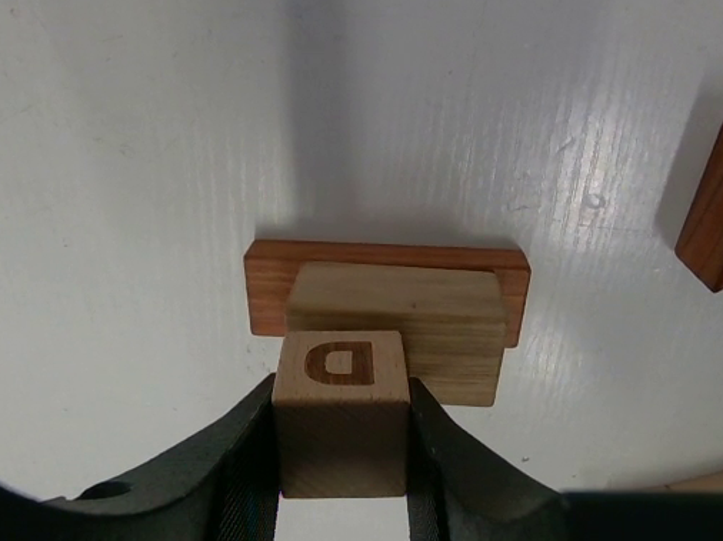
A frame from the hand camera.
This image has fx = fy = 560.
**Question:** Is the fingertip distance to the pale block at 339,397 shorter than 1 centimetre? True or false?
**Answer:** false

